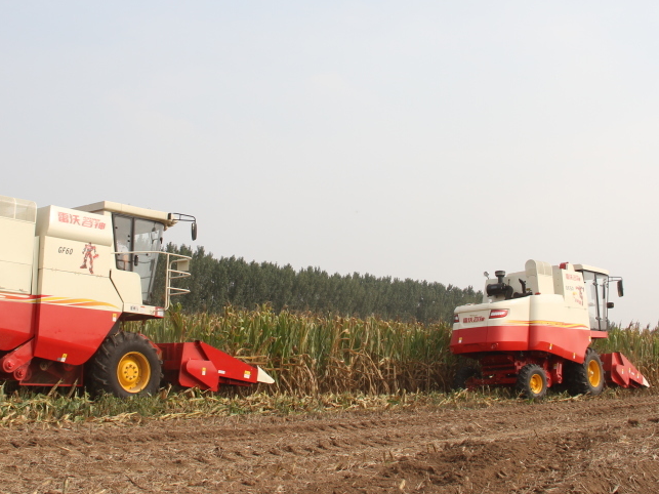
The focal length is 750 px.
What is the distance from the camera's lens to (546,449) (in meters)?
6.41

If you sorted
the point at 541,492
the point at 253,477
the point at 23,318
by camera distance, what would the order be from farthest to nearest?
the point at 23,318
the point at 253,477
the point at 541,492

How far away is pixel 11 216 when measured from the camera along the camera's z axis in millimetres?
9345

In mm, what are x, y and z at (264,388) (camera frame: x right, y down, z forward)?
(-1075, 2358, 12508)

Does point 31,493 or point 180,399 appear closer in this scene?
point 31,493

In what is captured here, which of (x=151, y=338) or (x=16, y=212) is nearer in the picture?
(x=16, y=212)

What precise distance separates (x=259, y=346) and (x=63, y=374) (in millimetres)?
4077

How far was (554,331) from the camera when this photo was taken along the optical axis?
1402 centimetres

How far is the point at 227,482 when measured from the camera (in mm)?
5714

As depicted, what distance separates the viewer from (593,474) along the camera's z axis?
534 cm

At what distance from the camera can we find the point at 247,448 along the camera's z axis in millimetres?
7136

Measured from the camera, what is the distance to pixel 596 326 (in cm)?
1591

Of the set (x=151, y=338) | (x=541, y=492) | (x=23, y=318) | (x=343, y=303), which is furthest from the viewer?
(x=343, y=303)

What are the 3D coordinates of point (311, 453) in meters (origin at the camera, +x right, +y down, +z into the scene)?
(-0.17, 1.93, 7.07)

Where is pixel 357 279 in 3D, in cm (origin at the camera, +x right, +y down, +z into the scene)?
(171, 201, 4679)

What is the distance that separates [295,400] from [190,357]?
178 centimetres

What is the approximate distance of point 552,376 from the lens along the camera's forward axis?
14553 millimetres

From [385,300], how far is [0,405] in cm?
3993

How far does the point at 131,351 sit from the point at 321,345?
4.52 m

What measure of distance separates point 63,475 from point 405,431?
4.35 meters

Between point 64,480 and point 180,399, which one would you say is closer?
point 64,480

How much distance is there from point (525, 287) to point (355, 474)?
9.25 m

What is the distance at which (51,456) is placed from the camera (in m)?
6.34
